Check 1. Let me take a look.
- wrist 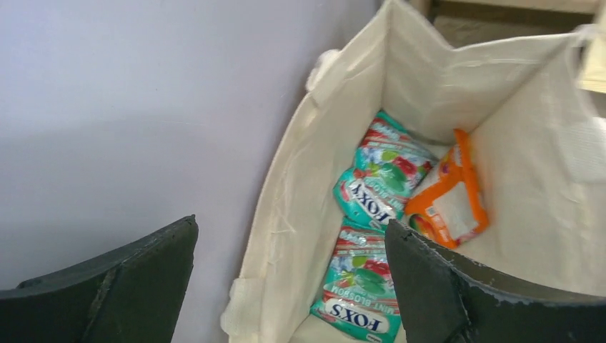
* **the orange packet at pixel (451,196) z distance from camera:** 35 centimetres
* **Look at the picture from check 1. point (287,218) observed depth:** 28 centimetres
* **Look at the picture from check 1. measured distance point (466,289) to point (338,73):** 20 centimetres
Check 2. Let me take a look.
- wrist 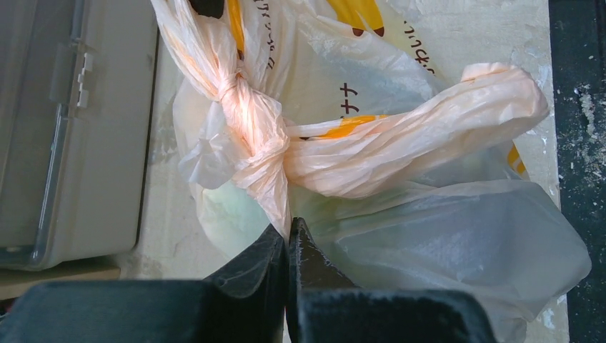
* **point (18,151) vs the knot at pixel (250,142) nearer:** the knot at pixel (250,142)
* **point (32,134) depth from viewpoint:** 33 centimetres
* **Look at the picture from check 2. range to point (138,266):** 41 centimetres
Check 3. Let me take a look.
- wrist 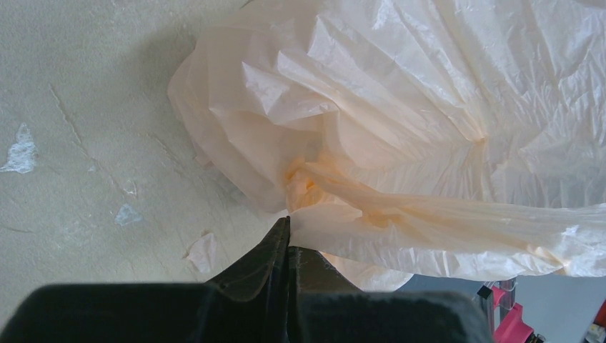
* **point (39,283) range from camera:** 20 centimetres
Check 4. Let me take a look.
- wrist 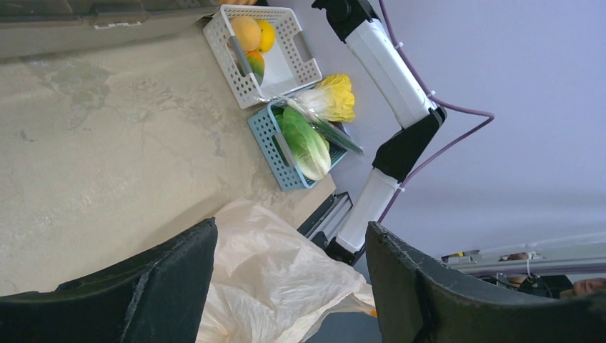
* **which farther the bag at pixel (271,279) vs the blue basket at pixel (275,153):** the blue basket
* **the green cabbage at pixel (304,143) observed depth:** 66 centimetres
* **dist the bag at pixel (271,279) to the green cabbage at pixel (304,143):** 34 centimetres
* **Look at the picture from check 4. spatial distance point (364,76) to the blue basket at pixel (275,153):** 33 centimetres
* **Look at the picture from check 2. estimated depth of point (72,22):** 37 centimetres
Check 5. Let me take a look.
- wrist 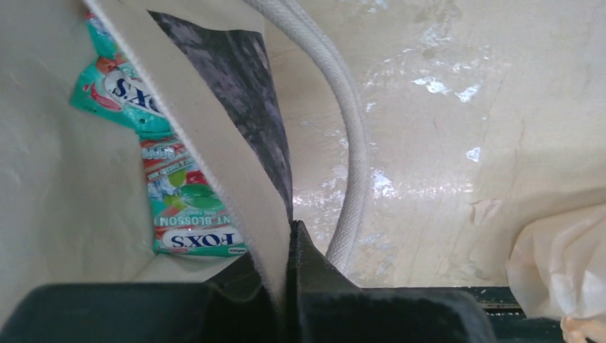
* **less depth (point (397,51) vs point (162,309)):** point (162,309)
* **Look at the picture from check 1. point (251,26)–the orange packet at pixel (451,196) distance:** 29 centimetres
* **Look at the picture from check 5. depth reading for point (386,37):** 33 centimetres
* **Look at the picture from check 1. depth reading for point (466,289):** 8 centimetres
